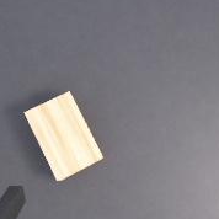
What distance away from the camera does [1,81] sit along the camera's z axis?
0.28m

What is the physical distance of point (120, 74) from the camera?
0.931ft

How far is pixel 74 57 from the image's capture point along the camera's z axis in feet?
0.94

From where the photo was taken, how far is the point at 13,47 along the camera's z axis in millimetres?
290

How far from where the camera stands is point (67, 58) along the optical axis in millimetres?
288

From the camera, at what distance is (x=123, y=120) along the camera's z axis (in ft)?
0.91
